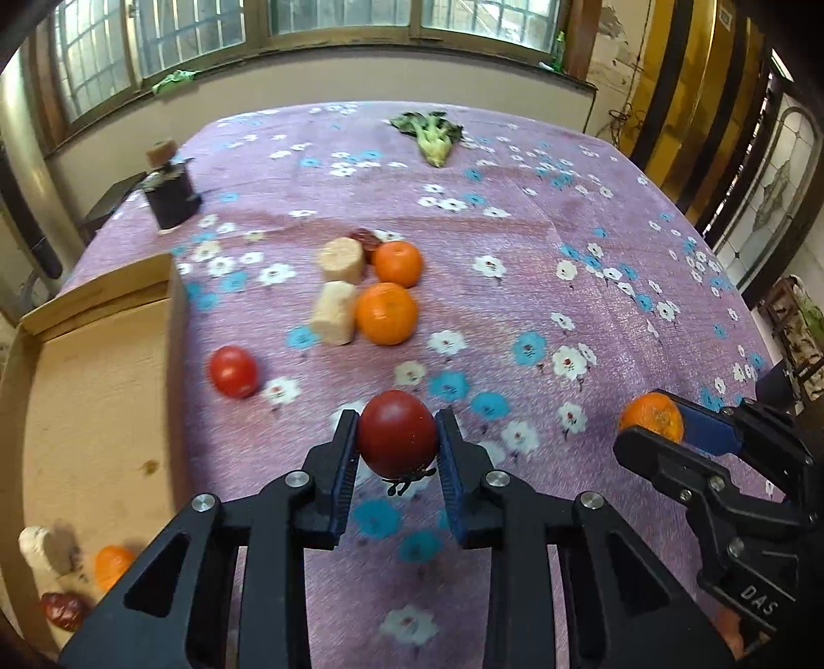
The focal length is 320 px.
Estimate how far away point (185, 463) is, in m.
0.132
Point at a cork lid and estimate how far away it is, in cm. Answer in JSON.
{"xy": [164, 150], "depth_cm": 21.2}
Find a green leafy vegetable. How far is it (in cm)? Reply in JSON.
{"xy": [436, 133], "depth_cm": 34.5}
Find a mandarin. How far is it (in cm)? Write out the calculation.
Pixel: (384, 310)
Edge pixels: (386, 282), (386, 345)
Apparent size = 345 - 282 = 63 px
Actual size ≈ 3.5 cm
Distance from the camera = focal length · actual size / apparent size = 320 · 3.5 / 63 = 17.8 cm
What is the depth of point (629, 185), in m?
0.386
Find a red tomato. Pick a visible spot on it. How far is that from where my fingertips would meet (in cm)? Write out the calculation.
Where the fingertips would meet: at (396, 420), depth ≈ 13.1 cm
Red tomato: at (396, 426), depth ≈ 10.3 cm
Ahead = object depth - fingertip depth = 10.3 - 13.1 = -2.8 cm
Right of the fingertips ≈ 0.0 cm
Down from the fingertips ≈ -0.5 cm
Total distance = √(ahead² + right² + down²) = √((-2.8)² + 0.0² + (-0.5)²) = 2.8 cm
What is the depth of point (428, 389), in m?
0.176
